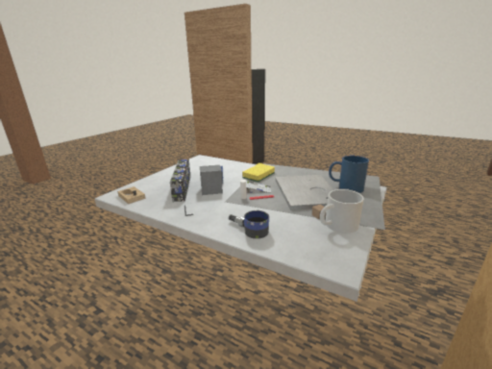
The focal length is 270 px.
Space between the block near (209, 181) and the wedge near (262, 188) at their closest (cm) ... 6.7
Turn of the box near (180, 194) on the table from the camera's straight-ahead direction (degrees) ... 6
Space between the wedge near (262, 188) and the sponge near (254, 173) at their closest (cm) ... 3.2
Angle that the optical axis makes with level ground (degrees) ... 23
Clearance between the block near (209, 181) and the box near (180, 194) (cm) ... 4.2
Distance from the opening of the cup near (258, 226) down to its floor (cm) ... 3.7
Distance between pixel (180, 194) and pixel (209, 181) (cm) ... 9.6
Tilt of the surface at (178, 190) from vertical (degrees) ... 0
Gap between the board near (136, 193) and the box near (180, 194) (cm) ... 8.5
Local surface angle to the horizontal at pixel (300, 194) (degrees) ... 0
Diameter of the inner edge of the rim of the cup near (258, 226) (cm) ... 5.7
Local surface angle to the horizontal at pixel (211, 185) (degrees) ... 90
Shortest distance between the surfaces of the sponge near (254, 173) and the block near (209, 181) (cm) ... 9.8
